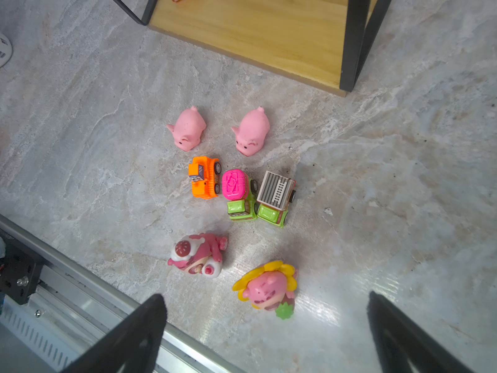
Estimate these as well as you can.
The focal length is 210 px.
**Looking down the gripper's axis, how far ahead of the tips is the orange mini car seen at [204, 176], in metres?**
Approximately 0.149 m.

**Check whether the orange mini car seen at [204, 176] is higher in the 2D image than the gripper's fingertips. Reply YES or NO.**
YES.

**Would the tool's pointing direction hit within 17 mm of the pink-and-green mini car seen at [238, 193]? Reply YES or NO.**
NO.

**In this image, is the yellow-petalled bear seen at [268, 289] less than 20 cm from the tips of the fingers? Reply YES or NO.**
YES.

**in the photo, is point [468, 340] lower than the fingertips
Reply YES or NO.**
YES.

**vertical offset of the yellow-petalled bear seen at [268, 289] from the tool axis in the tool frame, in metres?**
Down 0.060 m.

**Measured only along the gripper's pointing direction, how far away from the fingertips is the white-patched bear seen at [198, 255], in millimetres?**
Approximately 88 mm.

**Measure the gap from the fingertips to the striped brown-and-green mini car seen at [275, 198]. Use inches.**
Approximately 4.2 in.

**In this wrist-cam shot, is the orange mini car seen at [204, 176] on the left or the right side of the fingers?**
Left.

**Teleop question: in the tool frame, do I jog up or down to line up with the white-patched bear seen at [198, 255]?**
Down.

